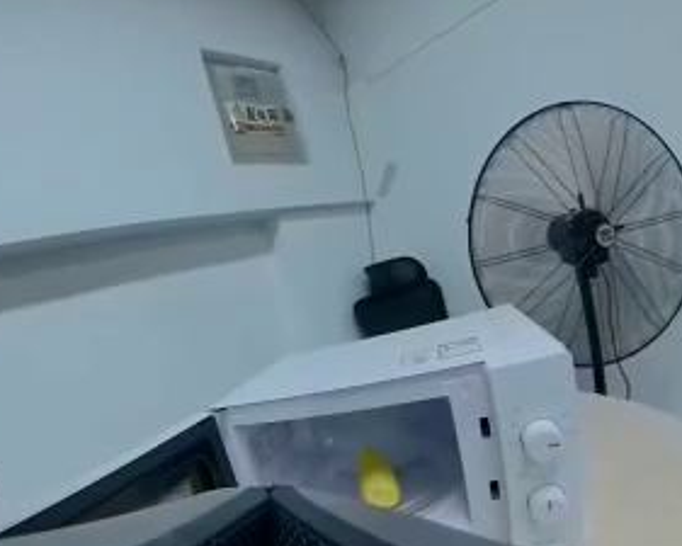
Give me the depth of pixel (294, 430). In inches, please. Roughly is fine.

26in

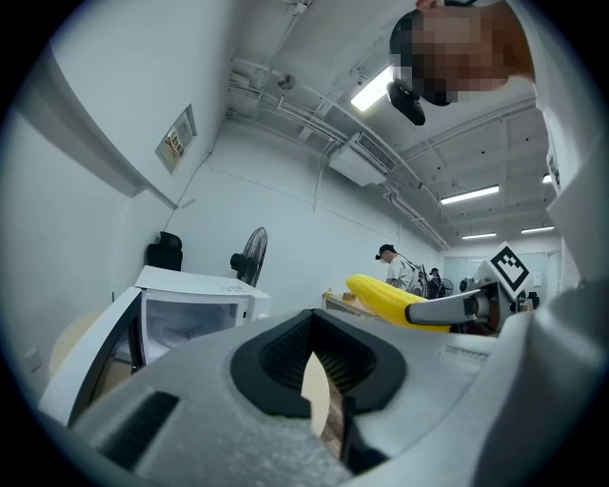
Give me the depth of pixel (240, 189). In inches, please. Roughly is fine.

70in

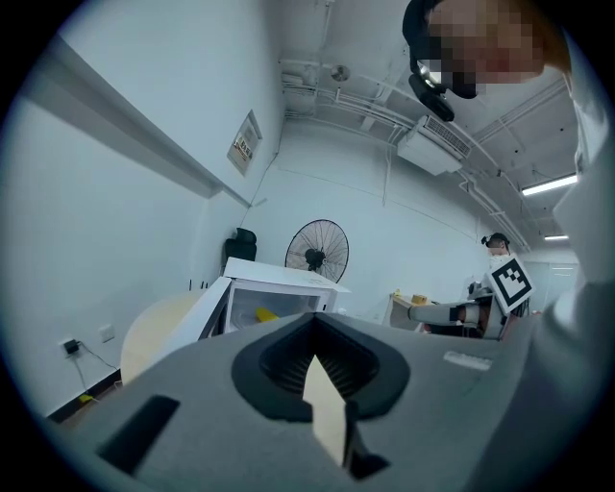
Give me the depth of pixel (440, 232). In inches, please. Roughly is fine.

81in

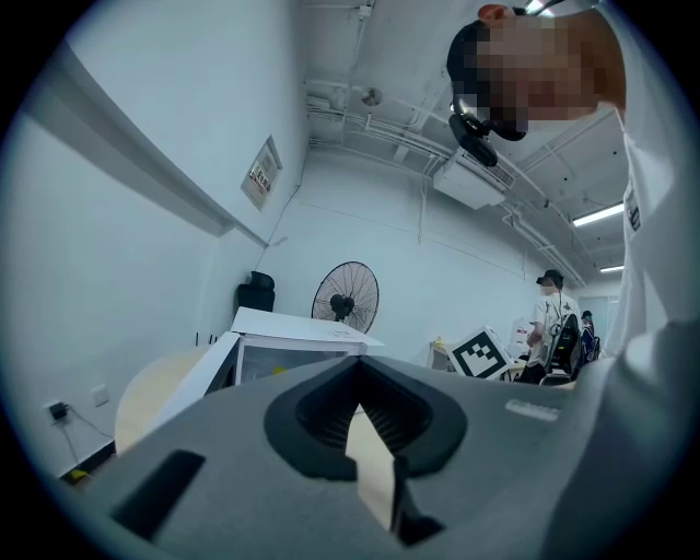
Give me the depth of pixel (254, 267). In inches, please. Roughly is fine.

62in

